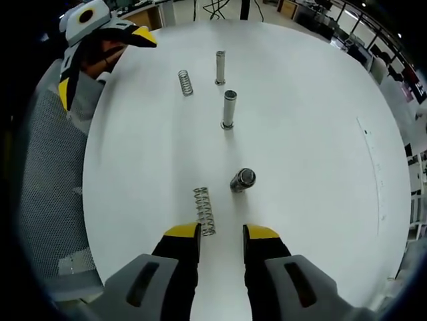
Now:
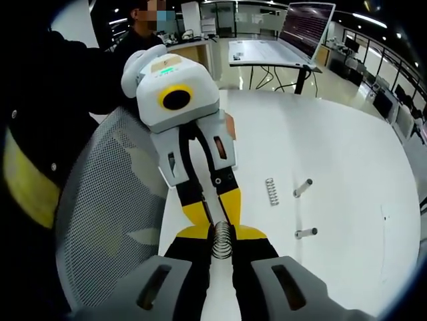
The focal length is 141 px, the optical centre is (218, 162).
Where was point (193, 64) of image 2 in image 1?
moved
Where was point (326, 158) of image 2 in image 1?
[264, 56]
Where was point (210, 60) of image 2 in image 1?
[163, 21]
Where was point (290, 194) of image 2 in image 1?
[211, 82]
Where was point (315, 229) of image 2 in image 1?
[232, 92]
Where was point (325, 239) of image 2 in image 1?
[275, 132]
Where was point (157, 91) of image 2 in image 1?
moved
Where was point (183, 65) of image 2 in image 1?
moved
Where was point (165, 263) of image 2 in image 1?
on the gripper
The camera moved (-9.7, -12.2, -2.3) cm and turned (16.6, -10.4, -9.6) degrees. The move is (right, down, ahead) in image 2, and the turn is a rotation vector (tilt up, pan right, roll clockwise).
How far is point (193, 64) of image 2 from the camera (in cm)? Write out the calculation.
Match in image 1: it moved, so can't triangulate
Depth ~ 8.6 cm
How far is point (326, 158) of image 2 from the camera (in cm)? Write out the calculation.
Match in image 1: (264, 56)
Lens distortion: too large to triangulate
Depth ~ 27.6 cm
